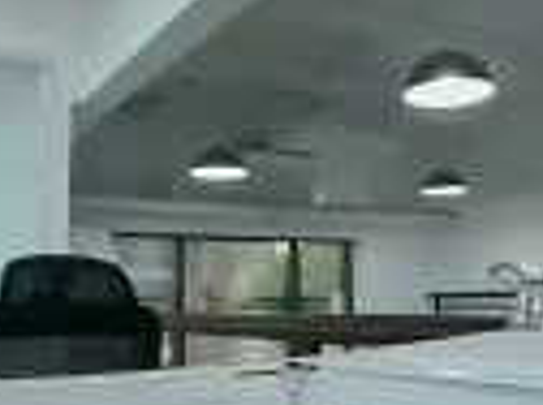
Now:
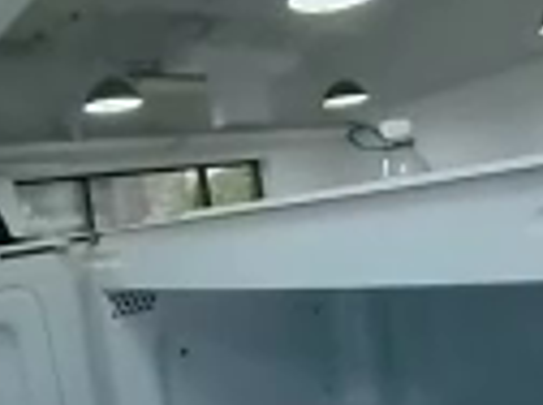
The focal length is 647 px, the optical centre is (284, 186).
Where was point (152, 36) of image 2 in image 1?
[263, 110]
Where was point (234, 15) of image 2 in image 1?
[344, 96]
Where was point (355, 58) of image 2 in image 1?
[458, 149]
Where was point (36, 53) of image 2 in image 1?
[150, 114]
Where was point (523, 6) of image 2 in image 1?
out of view
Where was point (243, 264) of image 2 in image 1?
out of view
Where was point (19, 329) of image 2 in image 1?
out of view
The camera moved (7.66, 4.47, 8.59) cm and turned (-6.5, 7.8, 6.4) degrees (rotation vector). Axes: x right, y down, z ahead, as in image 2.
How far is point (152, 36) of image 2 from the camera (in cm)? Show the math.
Same point in image 1: (263, 110)
Lens distortion: small
Corrected for the turn = (263, 110) rotated by (6.5, -7.8, -6.4) degrees = (160, 41)
Parallax in x = 160 - 152 = 8 px, too small to triangulate
Depth: about 539.5 cm
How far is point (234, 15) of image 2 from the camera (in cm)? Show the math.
Same point in image 1: (344, 96)
Lens distortion: small
Corrected for the turn = (344, 96) rotated by (6.5, -7.8, -6.4) degrees = (241, 19)
Parallax in x = 241 - 234 = 7 px, too small to triangulate
Depth: about 549.4 cm
